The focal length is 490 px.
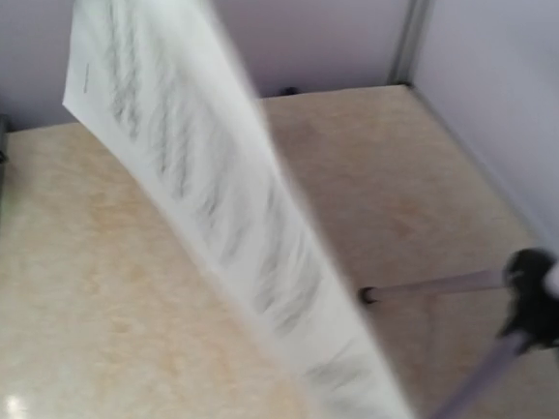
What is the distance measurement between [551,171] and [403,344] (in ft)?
1.142

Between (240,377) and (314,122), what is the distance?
455 mm

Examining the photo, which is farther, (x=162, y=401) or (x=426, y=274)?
(x=426, y=274)

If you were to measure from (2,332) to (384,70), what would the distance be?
0.812m

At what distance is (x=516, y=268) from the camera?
0.852 feet

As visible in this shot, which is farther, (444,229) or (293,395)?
(444,229)

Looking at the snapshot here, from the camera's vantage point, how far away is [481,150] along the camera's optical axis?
78.9 cm

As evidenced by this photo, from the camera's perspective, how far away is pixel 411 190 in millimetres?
703

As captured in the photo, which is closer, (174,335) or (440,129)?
(174,335)

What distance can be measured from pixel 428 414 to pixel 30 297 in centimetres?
44.6

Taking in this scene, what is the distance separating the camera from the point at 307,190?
0.681 meters

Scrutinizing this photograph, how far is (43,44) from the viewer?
681mm

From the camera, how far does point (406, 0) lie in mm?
858

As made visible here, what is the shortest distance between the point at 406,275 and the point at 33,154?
0.550m

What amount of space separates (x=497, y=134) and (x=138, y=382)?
635 mm

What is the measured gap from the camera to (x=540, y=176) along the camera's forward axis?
2.216 feet

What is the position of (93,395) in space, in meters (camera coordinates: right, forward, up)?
(-0.181, 0.445, -0.181)

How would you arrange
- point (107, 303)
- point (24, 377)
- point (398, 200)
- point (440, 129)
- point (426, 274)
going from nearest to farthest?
1. point (24, 377)
2. point (107, 303)
3. point (426, 274)
4. point (398, 200)
5. point (440, 129)

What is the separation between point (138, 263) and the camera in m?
0.562

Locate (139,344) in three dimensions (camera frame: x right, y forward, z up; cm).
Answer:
(-14.5, 49.1, -13.9)

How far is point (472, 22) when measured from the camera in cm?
75.2

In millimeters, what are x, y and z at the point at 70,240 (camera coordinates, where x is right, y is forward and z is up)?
(-256, 575, -38)

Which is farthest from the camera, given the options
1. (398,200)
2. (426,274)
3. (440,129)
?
(440,129)
